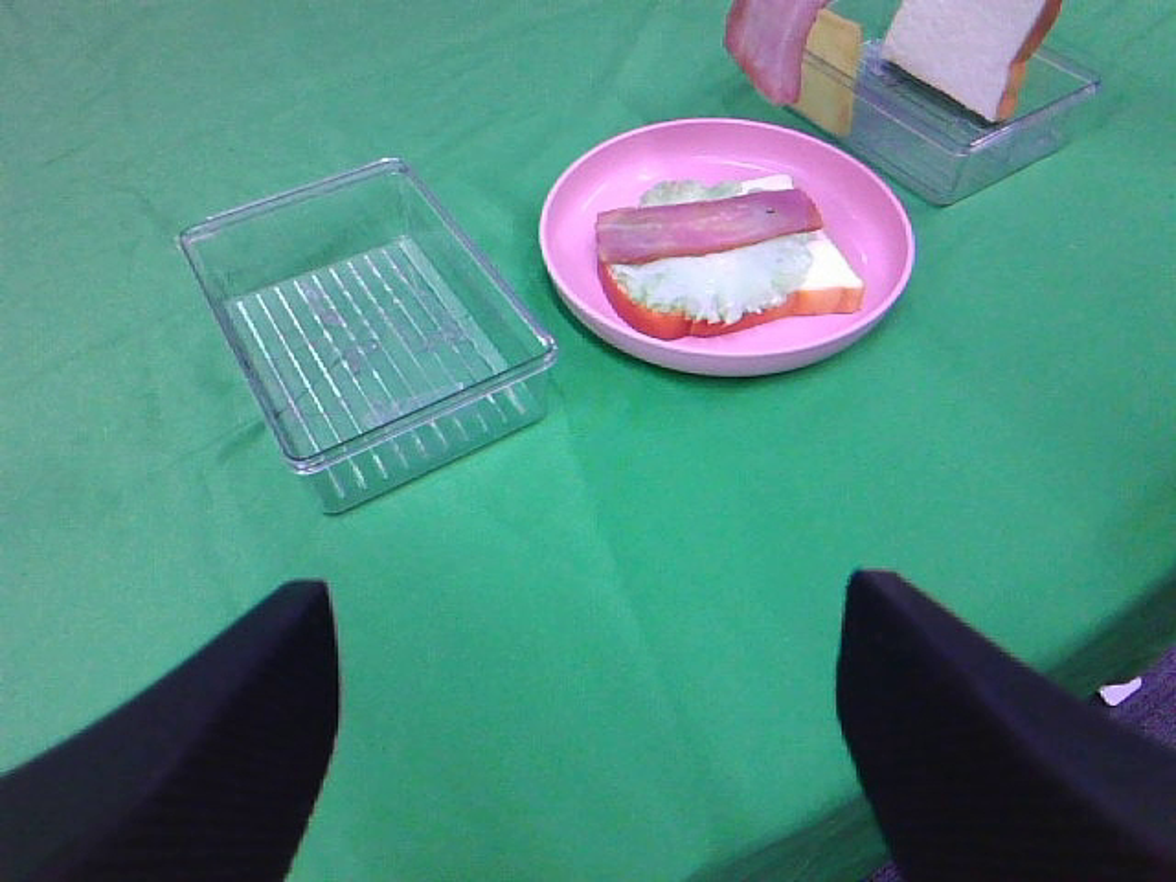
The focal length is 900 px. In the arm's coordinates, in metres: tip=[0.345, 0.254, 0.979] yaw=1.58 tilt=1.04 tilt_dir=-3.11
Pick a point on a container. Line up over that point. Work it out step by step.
Container: pixel (390, 353)
Going straight down, the gripper lands: below the picture
Gap right in the picture ≈ -0.106 m
Gap up in the picture ≈ 0.280 m
Picture right, in the arm's axes = (cos(yaw), sin(yaw)) = (cos(1.58), sin(1.58)) = (-0.009, 1.000)
Picture up, in the arm's axes = (-sin(yaw), cos(yaw)) = (-1.000, -0.009)
Move = gap right × picture right + gap up × picture up = -0.106 × (-0.009, 1.000) + 0.280 × (-1.000, -0.009) = (-0.279, -0.109) m
Target = tip + move = (0.345, 0.254) + (-0.279, -0.109) = (0.066, 0.145) m
Length of the move = √((-0.279)² + (-0.109)²) = 0.300 m
Lined up before moving (within 0.02 m)? 0.300 ≥ 0.02, so no
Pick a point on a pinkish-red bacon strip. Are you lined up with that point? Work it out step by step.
Pinkish-red bacon strip: pixel (717, 225)
Going straight down, the gripper lands: below the picture
Gap right in the picture ≈ 0.075 m
Gap up in the picture ≈ 0.351 m
Picture right, in the arm's axes = (cos(yaw), sin(yaw)) = (cos(1.58), sin(1.58)) = (-0.009, 1.000)
Picture up, in the arm's axes = (-sin(yaw), cos(yaw)) = (-1.000, -0.009)
Move = gap right × picture right + gap up × picture up = 0.075 × (-0.009, 1.000) + 0.351 × (-1.000, -0.009) = (-0.352, 0.072) m
Target = tip + move = (0.345, 0.254) + (-0.352, 0.072) = (-0.007, 0.326) m
Length of the move = √((-0.352)² + 0.072²) = 0.359 m
Lined up (within 0.02 m)? 0.359 ≥ 0.02, so no
